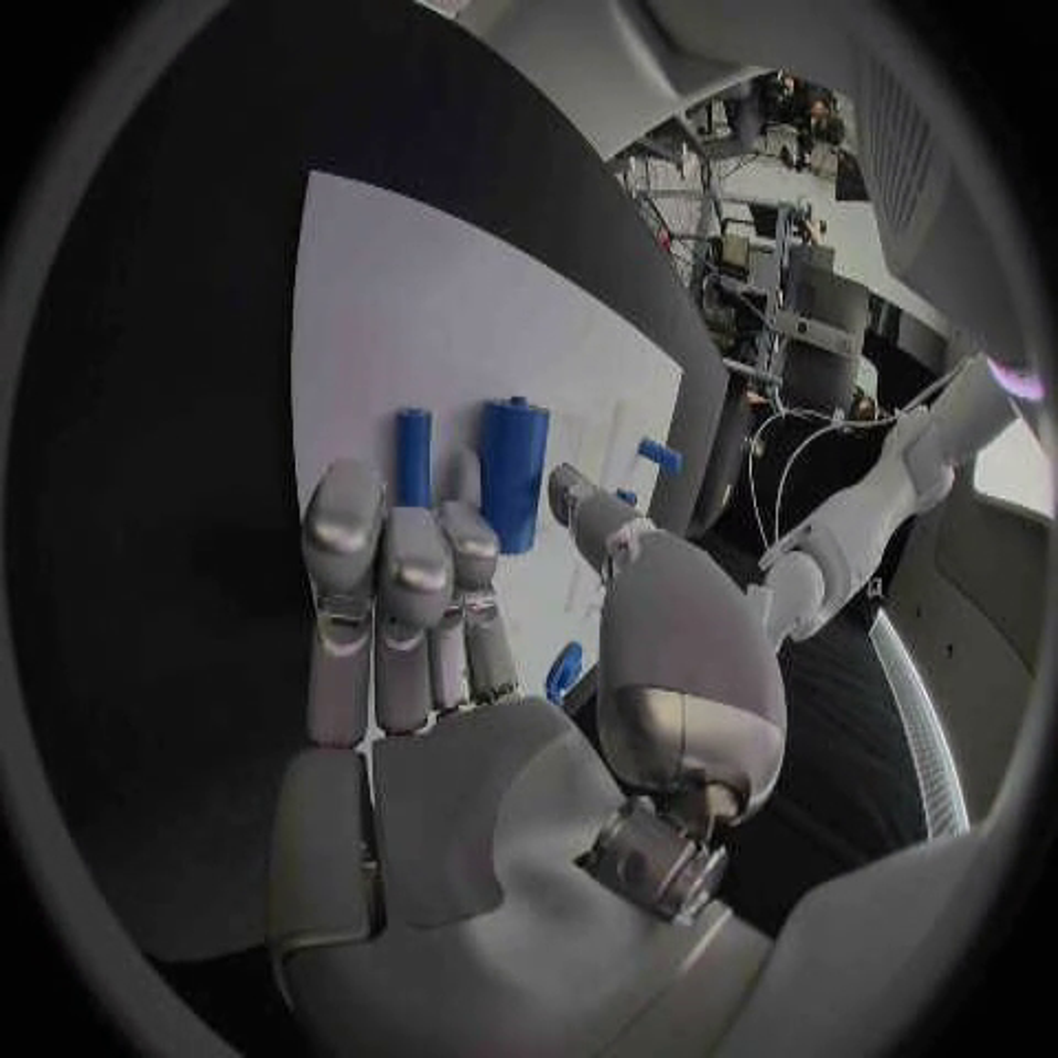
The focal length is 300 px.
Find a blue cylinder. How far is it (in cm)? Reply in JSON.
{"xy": [512, 446], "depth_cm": 13.4}
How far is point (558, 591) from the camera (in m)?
0.268
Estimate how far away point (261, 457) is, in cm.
8.2
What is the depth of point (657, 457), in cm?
25.9
